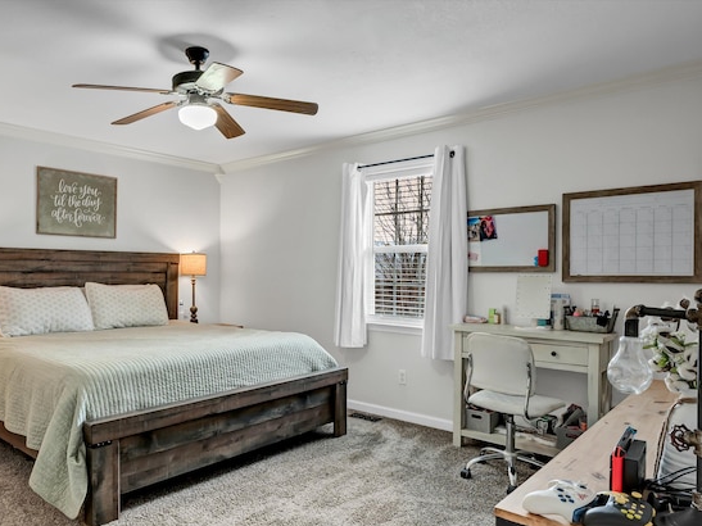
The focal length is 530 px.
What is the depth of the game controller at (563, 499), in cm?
110.0
